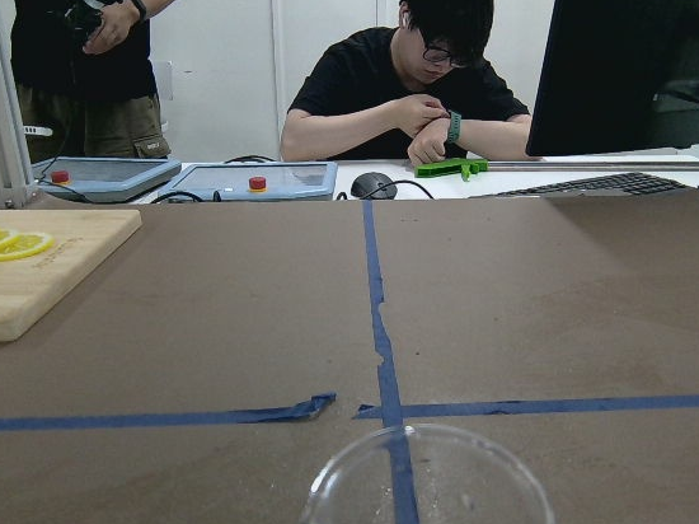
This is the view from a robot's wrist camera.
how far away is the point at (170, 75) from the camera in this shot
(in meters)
About 2.450 meters
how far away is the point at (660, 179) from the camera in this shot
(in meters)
About 1.064 meters
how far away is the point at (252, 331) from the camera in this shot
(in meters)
About 0.399 meters
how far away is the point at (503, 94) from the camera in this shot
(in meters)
About 1.348 meters
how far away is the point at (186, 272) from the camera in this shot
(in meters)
About 0.493 meters
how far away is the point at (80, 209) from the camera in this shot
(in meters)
About 0.634 meters
